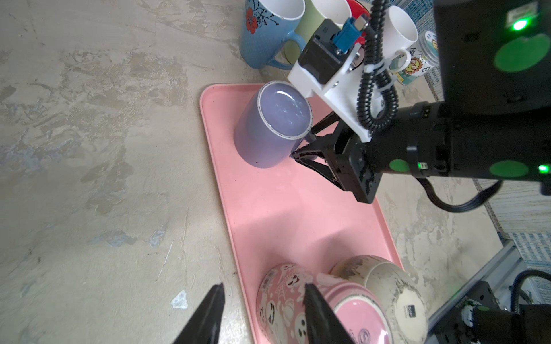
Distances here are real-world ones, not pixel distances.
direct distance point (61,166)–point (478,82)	353mm
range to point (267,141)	230mm
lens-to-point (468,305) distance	359mm
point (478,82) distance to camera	105mm
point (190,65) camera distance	298mm
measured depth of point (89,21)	261mm
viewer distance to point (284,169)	304mm
